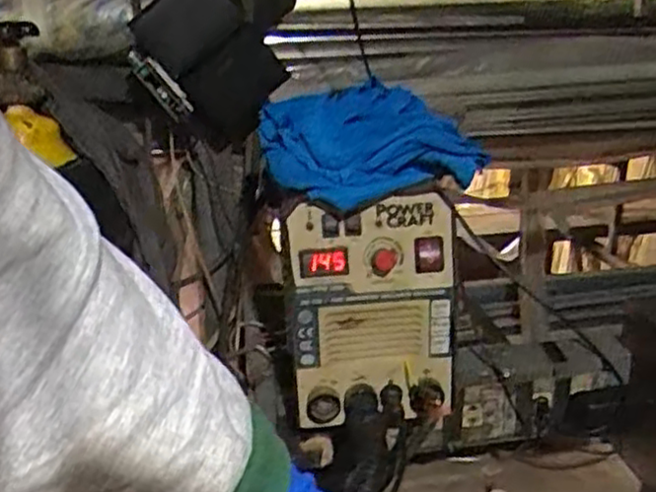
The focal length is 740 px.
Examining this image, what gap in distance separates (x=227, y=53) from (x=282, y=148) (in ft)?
0.545

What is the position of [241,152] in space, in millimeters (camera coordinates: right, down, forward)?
(-105, -114, 897)

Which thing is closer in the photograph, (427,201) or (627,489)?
(427,201)

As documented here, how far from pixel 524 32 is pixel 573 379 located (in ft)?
2.649

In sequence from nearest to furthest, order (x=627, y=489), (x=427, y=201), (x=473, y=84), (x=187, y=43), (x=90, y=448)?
1. (x=90, y=448)
2. (x=427, y=201)
3. (x=187, y=43)
4. (x=627, y=489)
5. (x=473, y=84)

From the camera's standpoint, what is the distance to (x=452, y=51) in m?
1.163

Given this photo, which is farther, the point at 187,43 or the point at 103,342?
the point at 187,43

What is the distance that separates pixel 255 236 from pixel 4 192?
75.1cm

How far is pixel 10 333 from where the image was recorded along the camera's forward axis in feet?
0.668

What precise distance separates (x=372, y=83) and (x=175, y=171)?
28.6 centimetres

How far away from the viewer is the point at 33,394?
0.675ft

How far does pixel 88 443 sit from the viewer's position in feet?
0.686

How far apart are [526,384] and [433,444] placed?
12.5 centimetres

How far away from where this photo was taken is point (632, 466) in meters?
0.901

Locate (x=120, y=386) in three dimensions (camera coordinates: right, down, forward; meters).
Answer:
(-0.061, 0.042, 0.217)

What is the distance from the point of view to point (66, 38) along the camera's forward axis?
2.762 feet

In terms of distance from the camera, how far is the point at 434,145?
2.193 feet

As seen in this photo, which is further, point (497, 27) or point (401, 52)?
point (497, 27)

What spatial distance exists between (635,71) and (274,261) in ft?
2.086

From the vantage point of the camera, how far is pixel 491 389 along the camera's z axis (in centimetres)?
81.5

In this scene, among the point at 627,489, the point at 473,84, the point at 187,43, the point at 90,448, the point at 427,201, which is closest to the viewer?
the point at 90,448

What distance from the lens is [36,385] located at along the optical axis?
0.206 meters

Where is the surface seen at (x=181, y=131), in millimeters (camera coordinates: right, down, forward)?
(-167, -130, 842)
